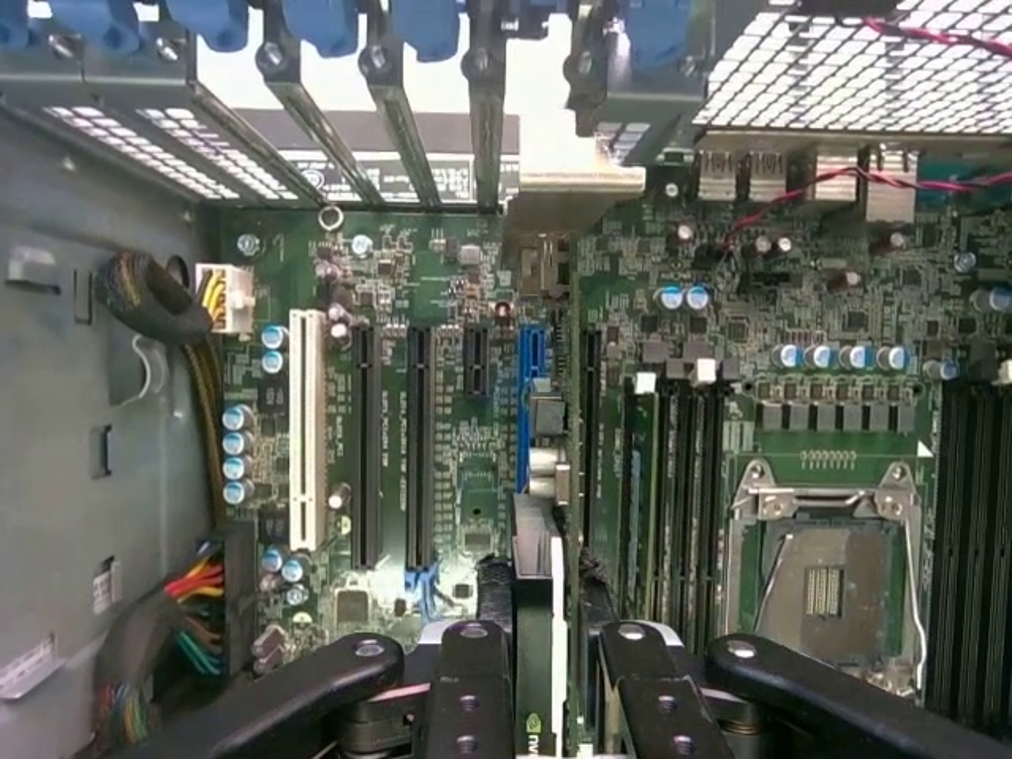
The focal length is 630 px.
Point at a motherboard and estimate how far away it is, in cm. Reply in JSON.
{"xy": [736, 396], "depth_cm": 23.6}
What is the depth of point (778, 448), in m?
0.237
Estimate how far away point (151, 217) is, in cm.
19.4
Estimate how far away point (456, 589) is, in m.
0.237
